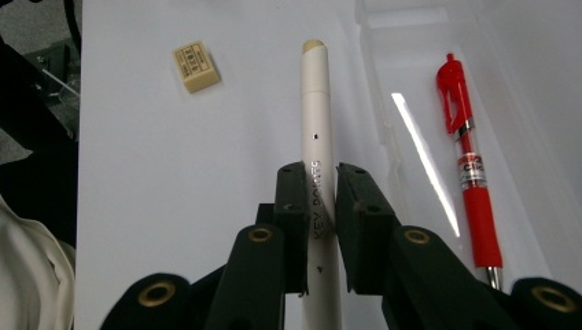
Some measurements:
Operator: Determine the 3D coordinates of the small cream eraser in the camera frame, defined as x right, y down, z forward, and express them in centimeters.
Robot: [-6.5, -6.8, 20.2]
